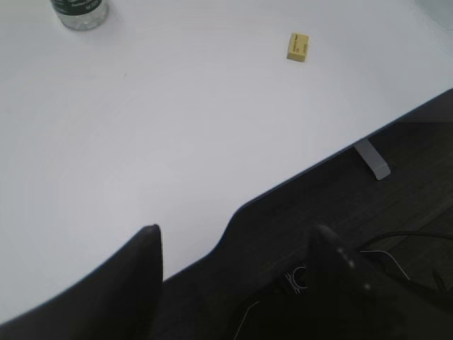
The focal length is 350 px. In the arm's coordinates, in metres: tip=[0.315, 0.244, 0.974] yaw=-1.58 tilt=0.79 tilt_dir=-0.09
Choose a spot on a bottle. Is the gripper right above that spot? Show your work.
Bottle: at (79, 14)
Spot straight below the gripper: (202, 306)
Offset right in the image ≈ -0.156 m
Offset up in the image ≈ 0.289 m
Image right, in the arm's axes = (cos(yaw), sin(yaw)) = (cos(-1.58), sin(-1.58)) = (-0.009, -1.000)
Image up, in the arm's axes = (-sin(yaw), cos(yaw)) = (1.000, -0.009)
Move = offset right · image right + offset up · image up = -0.156 · (-0.009, -1.000) + 0.289 · (1.000, -0.009) = (0.290, 0.153) m
Target = tip + move = (0.315, 0.244) + (0.290, 0.153) = (0.605, 0.397) m
Length of the move = √(0.290² + 0.153²) = 0.328 m
Lined up (within 0.02 m)? 0.328 ≥ 0.02, so no
